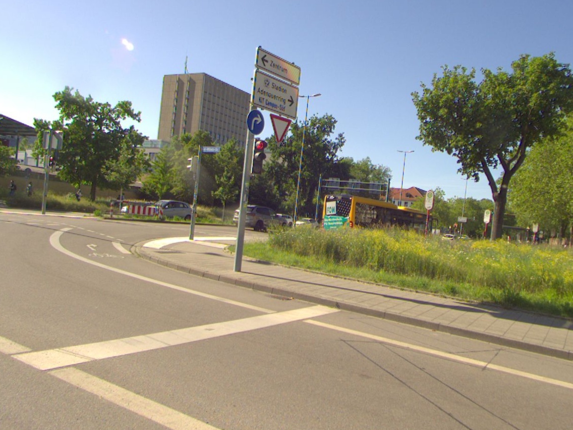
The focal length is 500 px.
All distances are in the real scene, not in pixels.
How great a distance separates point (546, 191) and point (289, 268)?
4729 centimetres

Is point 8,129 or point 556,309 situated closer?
point 556,309

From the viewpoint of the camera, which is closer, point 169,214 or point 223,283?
point 223,283

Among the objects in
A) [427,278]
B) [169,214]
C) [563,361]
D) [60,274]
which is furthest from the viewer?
[169,214]

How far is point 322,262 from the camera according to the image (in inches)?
563

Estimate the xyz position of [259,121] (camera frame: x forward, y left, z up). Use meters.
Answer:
(12.22, 0.66, 2.18)

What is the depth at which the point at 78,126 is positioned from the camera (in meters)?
53.1

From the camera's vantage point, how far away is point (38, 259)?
1118cm

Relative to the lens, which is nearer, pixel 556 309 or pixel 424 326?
pixel 424 326

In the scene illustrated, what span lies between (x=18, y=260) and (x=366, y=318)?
7292 mm

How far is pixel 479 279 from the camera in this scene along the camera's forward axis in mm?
12726

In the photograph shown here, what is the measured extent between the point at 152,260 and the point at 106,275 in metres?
3.23

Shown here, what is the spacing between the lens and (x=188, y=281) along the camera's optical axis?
1066 cm

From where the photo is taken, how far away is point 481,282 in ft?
41.3

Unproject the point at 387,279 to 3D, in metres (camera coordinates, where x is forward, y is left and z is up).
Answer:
(12.53, -2.56, -1.57)

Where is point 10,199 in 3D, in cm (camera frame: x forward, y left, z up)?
(3877, 2128, 112)

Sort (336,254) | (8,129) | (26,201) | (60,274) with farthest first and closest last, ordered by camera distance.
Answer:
(8,129) → (26,201) → (336,254) → (60,274)

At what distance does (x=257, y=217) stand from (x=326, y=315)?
1051 inches

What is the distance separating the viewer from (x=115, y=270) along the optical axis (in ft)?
36.1

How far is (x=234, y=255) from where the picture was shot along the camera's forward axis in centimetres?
1568

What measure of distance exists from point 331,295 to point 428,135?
59.8 feet

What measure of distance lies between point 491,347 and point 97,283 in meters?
6.90

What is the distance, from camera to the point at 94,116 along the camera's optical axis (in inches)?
2207
